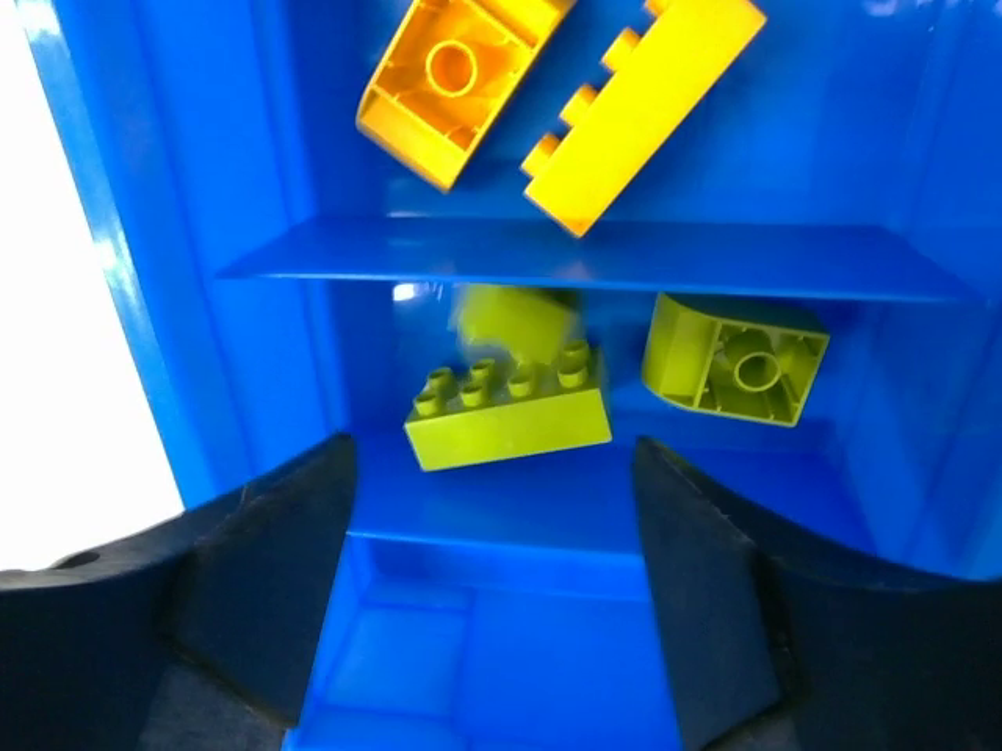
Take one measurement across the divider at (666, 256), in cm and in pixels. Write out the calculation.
Physical size ≈ 17.4 cm
Edges: (269, 243), (940, 266)
Apparent size = √((940 − 269)² + (266 − 243)²) = 671 px
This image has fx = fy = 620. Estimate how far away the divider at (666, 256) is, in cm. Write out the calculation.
Depth = focal length × physical size ÷ apparent size = 620 × 17.4 ÷ 671 = 16.1 cm
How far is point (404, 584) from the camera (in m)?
0.273
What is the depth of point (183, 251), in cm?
14.0
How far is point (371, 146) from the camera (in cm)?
18.8
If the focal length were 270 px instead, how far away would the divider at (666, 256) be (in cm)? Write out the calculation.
Depth = focal length × physical size ÷ apparent size = 270 × 17.4 ÷ 671 = 7.0 cm
